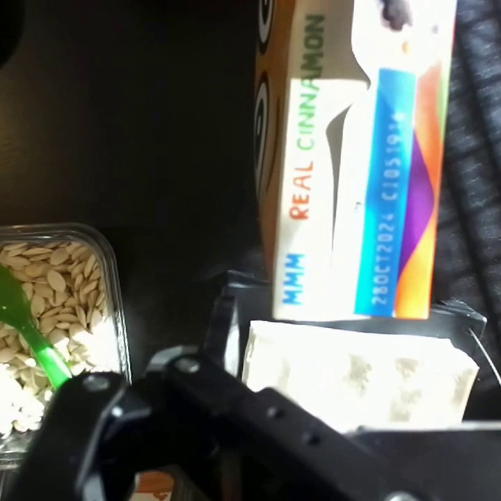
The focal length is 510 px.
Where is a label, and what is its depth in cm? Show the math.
Position in the image: (394, 120)
Endpoints: (374, 315), (399, 70)
Apparent size = √((399 - 374)² + (315 - 70)²) = 246 px
Real size ≈ 7.2 cm
Depth = focal length × real size / apparent size = 510 × 7.2 / 246 = 14.9 cm
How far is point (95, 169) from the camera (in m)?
0.41
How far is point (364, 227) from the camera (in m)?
0.15
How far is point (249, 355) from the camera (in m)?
0.37
